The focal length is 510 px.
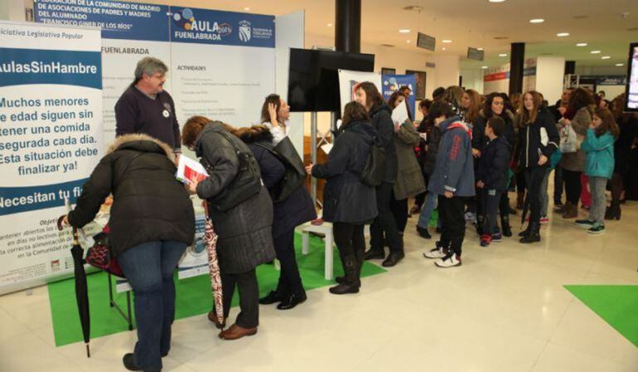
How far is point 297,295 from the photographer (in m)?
3.48

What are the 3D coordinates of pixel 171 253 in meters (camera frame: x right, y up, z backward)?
(-0.73, -0.33, -2.53)

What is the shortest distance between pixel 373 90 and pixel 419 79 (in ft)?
43.8

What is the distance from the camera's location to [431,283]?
3.96m

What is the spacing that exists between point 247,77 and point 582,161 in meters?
4.02

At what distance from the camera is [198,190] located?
2.59 m

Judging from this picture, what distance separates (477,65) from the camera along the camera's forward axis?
22.0 metres

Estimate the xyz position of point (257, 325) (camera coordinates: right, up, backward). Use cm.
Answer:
(-37, -83, -305)

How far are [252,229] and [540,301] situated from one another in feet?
7.32

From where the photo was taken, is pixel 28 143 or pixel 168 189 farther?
pixel 28 143

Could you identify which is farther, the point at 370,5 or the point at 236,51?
the point at 370,5

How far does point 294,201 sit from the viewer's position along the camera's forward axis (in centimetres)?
329

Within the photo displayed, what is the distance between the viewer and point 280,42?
534 cm

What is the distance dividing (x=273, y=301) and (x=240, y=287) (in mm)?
675

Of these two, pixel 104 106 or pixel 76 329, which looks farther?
pixel 104 106

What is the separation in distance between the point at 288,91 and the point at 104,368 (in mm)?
2683

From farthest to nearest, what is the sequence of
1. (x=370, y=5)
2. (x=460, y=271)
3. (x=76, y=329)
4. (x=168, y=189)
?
(x=370, y=5)
(x=460, y=271)
(x=76, y=329)
(x=168, y=189)

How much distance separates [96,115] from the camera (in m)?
3.81

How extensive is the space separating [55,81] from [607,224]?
19.3ft

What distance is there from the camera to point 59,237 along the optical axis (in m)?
3.82

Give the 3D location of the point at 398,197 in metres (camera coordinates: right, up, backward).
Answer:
(0.72, -0.10, -4.59)

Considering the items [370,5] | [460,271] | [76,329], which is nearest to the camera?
[76,329]

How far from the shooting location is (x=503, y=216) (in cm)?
535
